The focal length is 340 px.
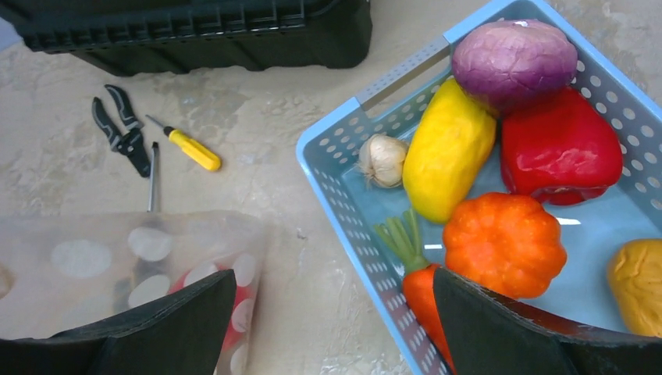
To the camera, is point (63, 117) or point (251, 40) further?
point (63, 117)

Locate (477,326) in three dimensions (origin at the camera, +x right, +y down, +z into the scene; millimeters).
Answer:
(41, 40, 99)

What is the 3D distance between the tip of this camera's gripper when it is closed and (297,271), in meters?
0.205

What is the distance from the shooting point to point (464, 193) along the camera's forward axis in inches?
10.78

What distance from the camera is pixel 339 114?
0.270 m

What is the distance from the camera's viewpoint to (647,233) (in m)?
0.254

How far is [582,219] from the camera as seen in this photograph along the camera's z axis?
0.886 ft

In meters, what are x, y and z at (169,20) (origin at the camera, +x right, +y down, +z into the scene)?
(-0.153, -0.155, 0.305)

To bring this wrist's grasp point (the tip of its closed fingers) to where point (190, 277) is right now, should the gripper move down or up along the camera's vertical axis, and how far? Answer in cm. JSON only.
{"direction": "down", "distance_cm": 3.3}

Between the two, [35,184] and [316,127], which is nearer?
[316,127]

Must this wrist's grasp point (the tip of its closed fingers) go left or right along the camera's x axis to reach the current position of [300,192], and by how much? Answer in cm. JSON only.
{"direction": "left", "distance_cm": 3.6}

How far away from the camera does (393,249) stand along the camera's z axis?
0.283 meters

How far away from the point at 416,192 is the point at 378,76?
15.0cm

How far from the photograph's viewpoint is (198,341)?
105 millimetres

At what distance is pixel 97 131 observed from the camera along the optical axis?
0.486 meters

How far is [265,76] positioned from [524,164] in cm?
30.2

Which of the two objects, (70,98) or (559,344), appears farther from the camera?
(70,98)

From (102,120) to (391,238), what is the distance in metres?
0.443

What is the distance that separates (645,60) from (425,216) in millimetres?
226

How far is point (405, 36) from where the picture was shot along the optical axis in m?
0.358

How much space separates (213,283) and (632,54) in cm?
37.1

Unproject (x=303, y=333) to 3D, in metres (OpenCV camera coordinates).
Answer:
(-0.033, 0.137, 0.328)

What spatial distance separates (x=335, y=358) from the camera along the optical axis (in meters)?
0.313

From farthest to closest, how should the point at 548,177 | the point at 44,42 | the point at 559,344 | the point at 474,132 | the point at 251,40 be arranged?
1. the point at 44,42
2. the point at 251,40
3. the point at 474,132
4. the point at 548,177
5. the point at 559,344

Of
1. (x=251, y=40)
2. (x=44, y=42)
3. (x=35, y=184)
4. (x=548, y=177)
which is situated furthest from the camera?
(x=35, y=184)

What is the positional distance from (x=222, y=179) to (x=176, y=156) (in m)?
0.081

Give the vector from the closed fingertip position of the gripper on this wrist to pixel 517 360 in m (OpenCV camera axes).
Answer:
(0.044, 0.003, -0.069)
